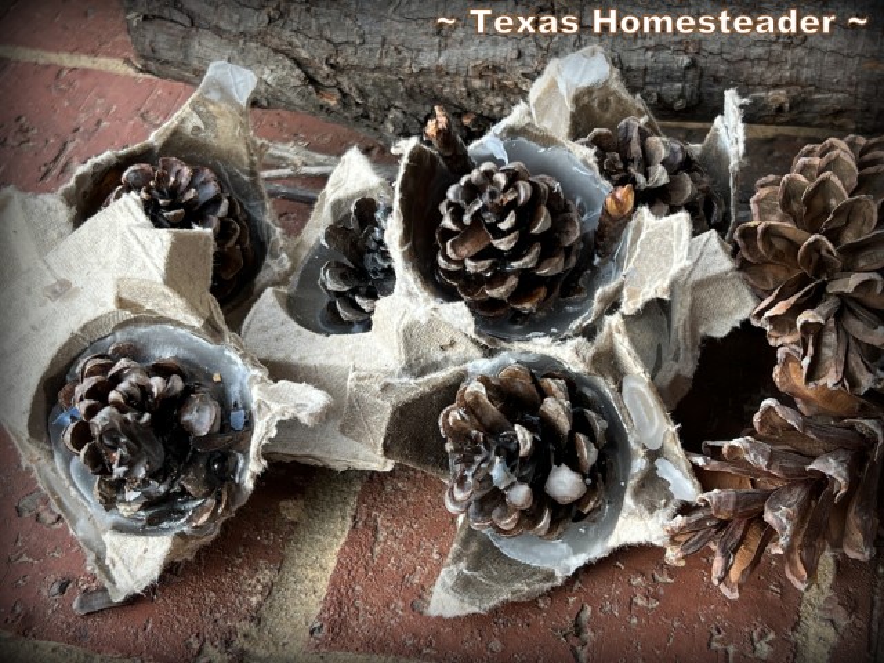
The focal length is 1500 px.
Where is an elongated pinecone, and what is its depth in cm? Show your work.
Pixel: (786, 496)
Edge pixels: (667, 554), (883, 444)
Span in pixels = sqrt((883 - 667)**2 + (554 - 444)**2) = 242 px
Actual span ~ 6.0 cm
Depth = focal length * actual span / span in pixels = 1500 * 6.0 / 242 = 37.2 cm
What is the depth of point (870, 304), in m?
0.388
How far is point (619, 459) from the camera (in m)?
0.393
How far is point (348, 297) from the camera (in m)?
0.445
